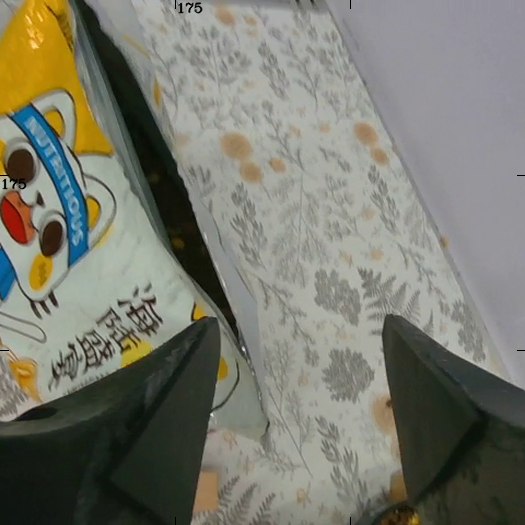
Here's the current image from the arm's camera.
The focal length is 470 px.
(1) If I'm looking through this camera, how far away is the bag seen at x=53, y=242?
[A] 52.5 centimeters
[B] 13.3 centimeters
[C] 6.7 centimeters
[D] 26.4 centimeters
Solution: [D]
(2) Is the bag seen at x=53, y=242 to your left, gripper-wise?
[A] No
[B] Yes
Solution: [B]
